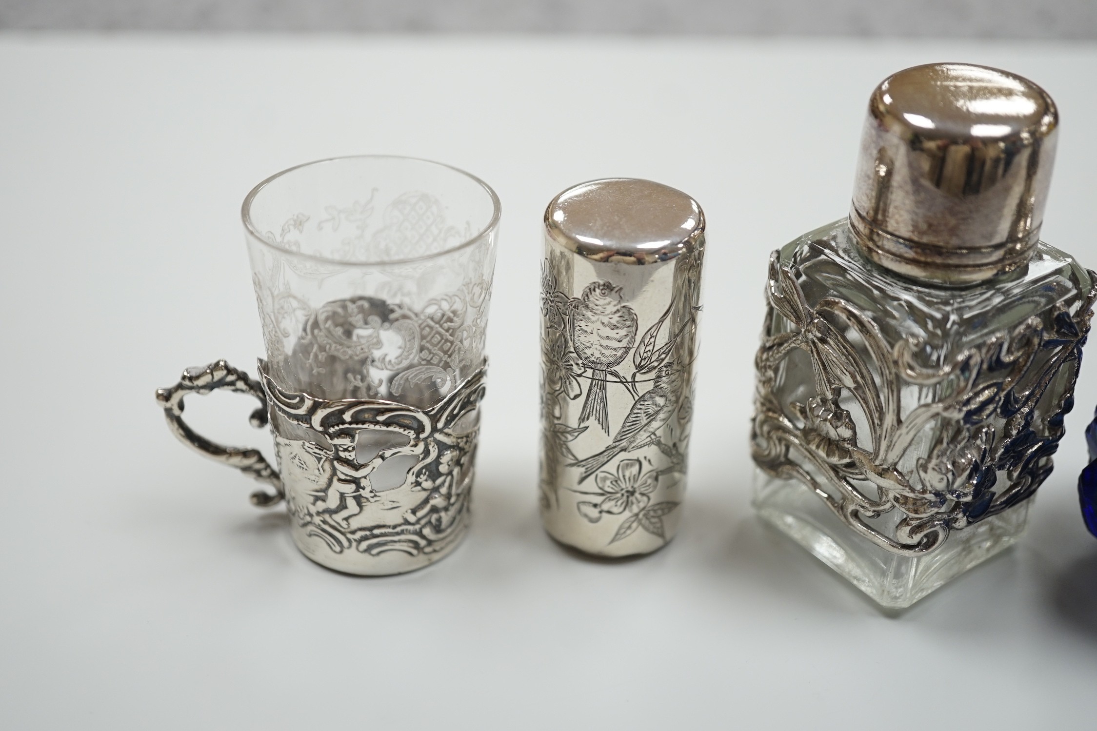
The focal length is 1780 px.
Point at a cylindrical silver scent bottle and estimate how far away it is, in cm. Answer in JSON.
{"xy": [617, 362], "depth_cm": 25.8}
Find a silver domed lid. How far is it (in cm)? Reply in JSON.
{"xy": [954, 171], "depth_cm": 23.8}
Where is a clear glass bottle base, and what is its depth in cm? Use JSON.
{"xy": [874, 559], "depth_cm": 27.0}
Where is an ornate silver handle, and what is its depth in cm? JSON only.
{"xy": [213, 448], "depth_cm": 27.5}
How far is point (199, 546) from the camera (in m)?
0.281
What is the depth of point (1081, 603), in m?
0.272
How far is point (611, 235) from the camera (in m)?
0.251
